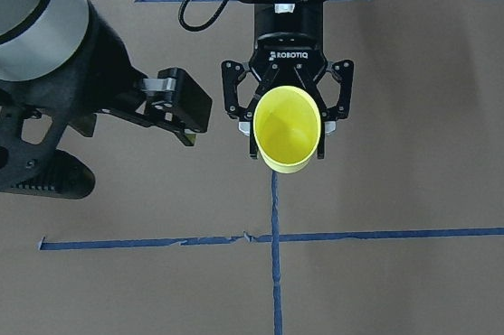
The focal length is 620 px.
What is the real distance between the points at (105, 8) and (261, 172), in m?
0.373
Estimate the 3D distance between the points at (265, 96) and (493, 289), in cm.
40.6
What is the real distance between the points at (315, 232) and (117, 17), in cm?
46.2
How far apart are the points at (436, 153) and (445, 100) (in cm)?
9.2
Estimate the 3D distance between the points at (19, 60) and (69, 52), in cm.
2.8
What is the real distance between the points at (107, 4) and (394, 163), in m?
0.512
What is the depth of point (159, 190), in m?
0.853
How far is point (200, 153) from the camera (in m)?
0.878
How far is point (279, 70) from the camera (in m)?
0.661
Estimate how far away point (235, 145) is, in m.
0.887
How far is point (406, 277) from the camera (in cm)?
81.9
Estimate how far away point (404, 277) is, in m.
0.820
